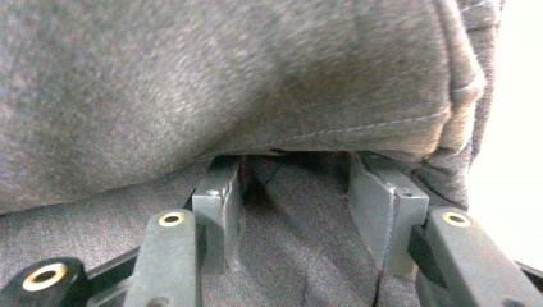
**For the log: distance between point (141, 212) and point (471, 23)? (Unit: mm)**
126

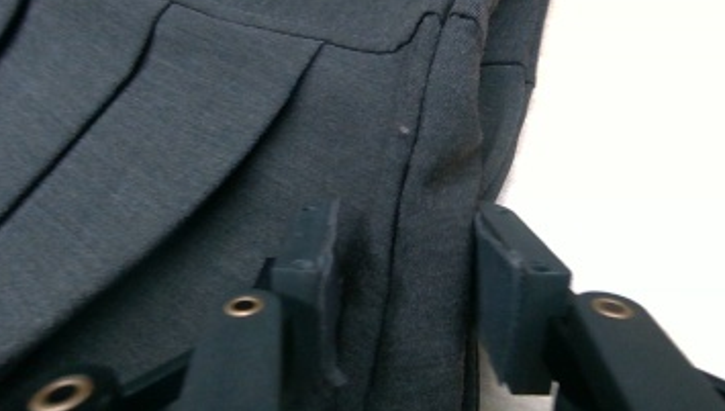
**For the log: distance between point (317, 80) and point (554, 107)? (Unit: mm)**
70

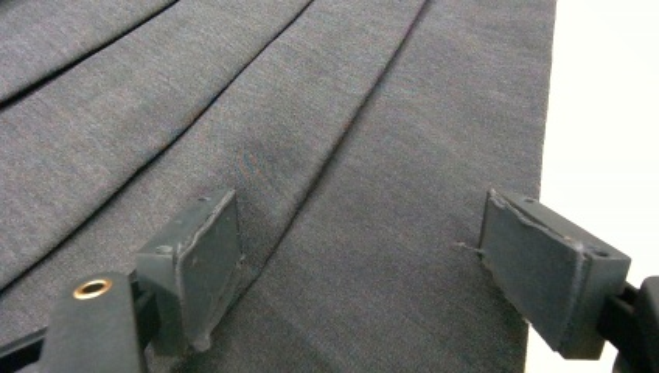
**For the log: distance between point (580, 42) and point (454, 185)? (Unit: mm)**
99

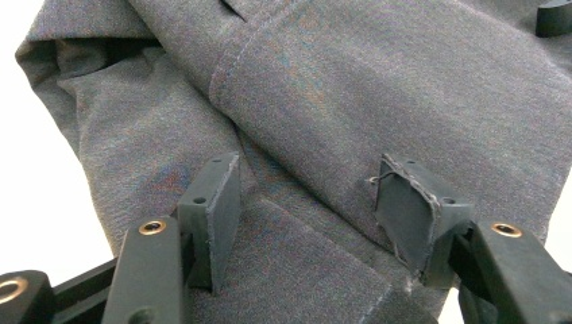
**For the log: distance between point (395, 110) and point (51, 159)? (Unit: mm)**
149

